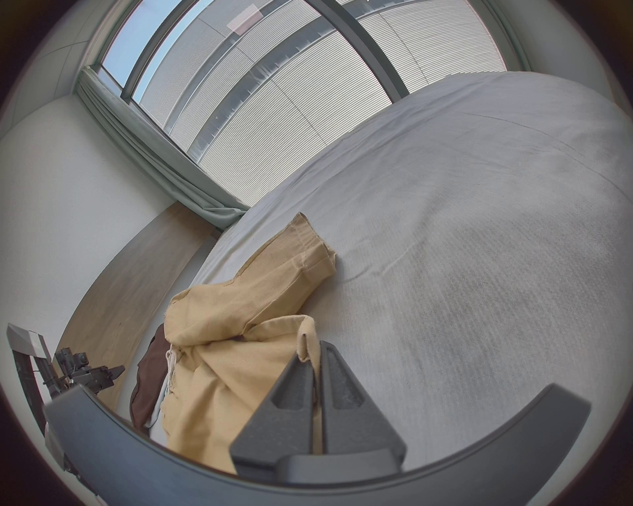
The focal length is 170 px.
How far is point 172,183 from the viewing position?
3.134 ft

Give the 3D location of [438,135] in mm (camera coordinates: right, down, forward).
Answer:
(197, -188, 201)

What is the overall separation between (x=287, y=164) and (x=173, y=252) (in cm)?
97.7

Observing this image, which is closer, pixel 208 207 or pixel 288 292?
pixel 288 292

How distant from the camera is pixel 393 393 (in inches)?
2.74

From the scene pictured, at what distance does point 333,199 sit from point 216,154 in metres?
1.18

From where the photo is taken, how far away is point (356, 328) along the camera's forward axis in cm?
11.2

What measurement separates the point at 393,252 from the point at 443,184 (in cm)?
9.3

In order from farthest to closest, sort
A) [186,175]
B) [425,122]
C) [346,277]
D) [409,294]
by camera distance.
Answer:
1. [186,175]
2. [425,122]
3. [346,277]
4. [409,294]

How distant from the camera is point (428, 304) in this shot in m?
0.09

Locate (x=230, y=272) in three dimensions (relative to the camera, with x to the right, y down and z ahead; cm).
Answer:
(-22.8, 5.1, 43.1)

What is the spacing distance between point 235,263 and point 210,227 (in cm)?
104.2

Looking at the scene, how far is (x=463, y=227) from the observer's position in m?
0.10

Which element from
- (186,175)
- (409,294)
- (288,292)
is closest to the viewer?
(409,294)

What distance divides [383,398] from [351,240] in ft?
0.47

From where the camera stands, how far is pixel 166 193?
3.333 ft

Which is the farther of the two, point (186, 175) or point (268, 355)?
point (186, 175)

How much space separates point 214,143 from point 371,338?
1.39m

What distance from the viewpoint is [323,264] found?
0.12m

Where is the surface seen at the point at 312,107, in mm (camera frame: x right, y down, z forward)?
(-20, -895, 852)

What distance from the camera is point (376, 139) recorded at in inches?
15.07

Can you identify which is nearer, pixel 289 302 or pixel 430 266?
pixel 430 266

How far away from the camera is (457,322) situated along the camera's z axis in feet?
0.23
